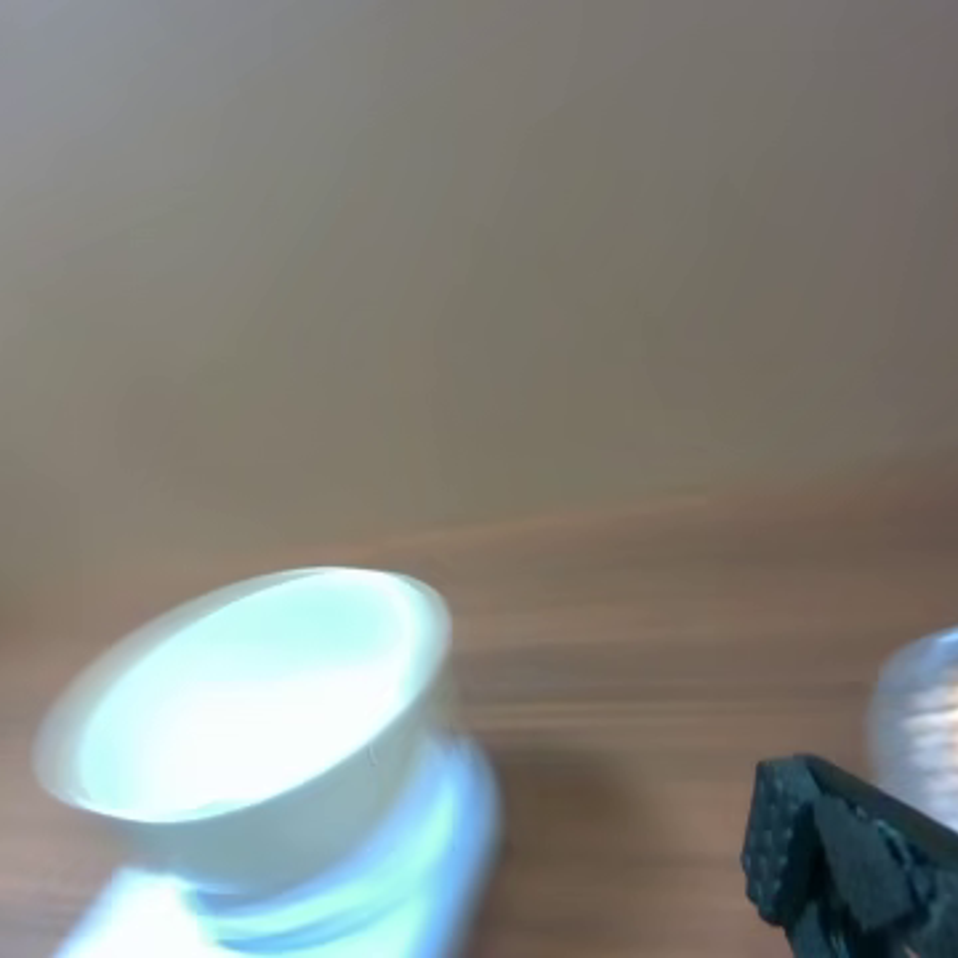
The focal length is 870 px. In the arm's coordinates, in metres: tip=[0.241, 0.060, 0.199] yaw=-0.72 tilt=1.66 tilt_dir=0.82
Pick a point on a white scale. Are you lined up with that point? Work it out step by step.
White scale: at (387, 906)
Where the gripper would land if lowered vertically: below the image
Offset right in the image ≈ -0.052 m
Offset up in the image ≈ 0.176 m
Image right, in the arm's axes = (cos(yaw), sin(yaw)) = (cos(-0.72), sin(-0.72)) = (0.752, -0.659)
Image up, in the arm's axes = (-sin(yaw), cos(yaw)) = (0.659, 0.752)
Move = offset right * image right + offset up * image up = -0.052 * (0.752, -0.659) + 0.176 * (0.659, 0.752) = (0.077, 0.167) m
Goal = tip + move = (0.241, 0.060) + (0.077, 0.167) = (0.318, 0.227) m
Length of the move = sqrt(0.077^2 + 0.167^2) = 0.184 m
Lined up (within 0.02 m)? 0.184 >= 0.02, so no
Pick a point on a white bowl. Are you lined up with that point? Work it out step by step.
White bowl: at (246, 722)
Where the gripper would land if lowered vertically: below the image
Offset right in the image ≈ -0.118 m
Offset up in the image ≈ 0.297 m
Image right, in the arm's axes = (cos(yaw), sin(yaw)) = (cos(-0.72), sin(-0.72)) = (0.752, -0.659)
Image up, in the arm's axes = (-sin(yaw), cos(yaw)) = (0.659, 0.752)
Move = offset right * image right + offset up * image up = -0.118 * (0.752, -0.659) + 0.297 * (0.659, 0.752) = (0.107, 0.301) m
Goal = tip + move = (0.241, 0.060) + (0.107, 0.301) = (0.348, 0.361) m
Length of the move = sqrt(0.107^2 + 0.301^2) = 0.319 m
Lined up (within 0.02 m)? 0.319 >= 0.02, so no
